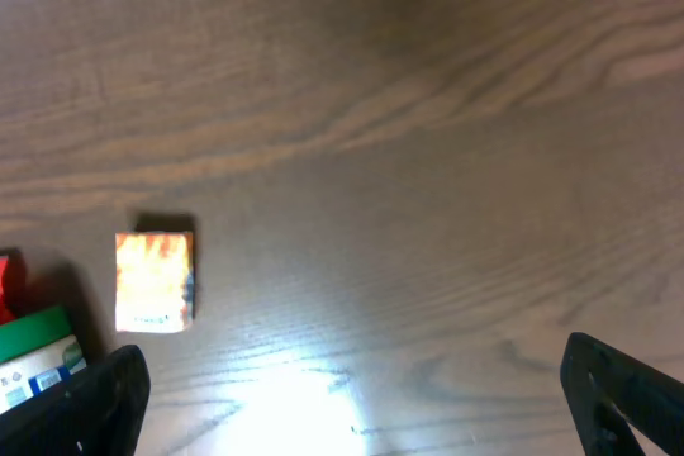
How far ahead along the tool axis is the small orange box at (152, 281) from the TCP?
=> 18.4 cm
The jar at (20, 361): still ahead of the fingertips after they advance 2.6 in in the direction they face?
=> yes
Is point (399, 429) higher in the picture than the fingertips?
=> no
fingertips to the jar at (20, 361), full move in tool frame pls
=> left 21.9 cm / down 12.5 cm / forward 13.7 cm
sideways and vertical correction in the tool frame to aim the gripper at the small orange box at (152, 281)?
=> left 14.3 cm / down 9.1 cm
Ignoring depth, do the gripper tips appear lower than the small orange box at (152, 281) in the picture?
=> yes
